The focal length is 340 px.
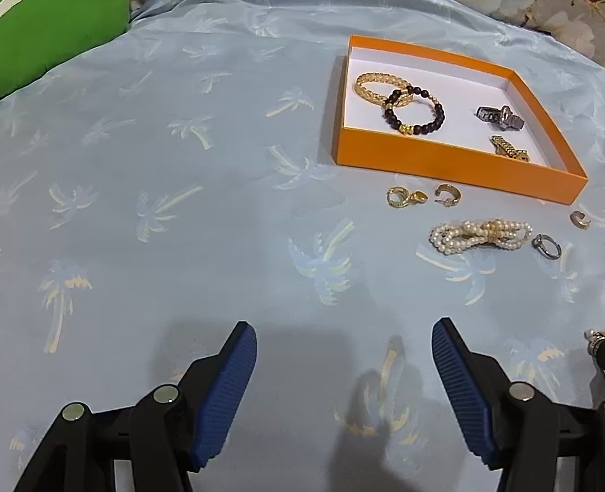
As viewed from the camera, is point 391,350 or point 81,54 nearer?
point 391,350

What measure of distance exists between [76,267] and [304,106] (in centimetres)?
22.2

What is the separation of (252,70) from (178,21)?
193mm

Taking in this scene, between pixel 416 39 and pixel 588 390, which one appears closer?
pixel 588 390

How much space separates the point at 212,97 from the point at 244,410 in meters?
0.265

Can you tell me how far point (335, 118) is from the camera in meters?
0.274

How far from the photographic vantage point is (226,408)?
0.285 ft

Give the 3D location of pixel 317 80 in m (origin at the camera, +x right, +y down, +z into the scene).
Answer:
(0.012, -0.165, 0.317)

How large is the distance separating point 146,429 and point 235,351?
0.134 ft

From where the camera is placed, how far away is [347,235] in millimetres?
195

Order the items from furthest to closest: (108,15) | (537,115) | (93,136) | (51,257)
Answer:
(108,15), (537,115), (93,136), (51,257)

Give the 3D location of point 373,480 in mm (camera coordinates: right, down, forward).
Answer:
(26, 97, 116)

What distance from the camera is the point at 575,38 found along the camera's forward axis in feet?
1.317

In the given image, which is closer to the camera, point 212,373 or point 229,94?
point 212,373

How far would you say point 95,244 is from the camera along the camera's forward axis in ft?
0.603

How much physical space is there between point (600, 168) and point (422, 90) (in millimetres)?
214

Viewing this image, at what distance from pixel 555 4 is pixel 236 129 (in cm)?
59.7

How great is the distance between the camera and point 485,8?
42.2 centimetres

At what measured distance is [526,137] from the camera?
279 millimetres

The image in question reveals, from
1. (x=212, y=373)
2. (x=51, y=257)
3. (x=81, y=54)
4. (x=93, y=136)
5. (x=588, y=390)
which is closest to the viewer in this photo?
(x=212, y=373)

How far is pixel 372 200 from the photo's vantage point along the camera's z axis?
0.215 m

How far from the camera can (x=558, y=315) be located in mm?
162

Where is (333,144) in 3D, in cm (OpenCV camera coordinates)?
(2.2, -7.6, 25.0)
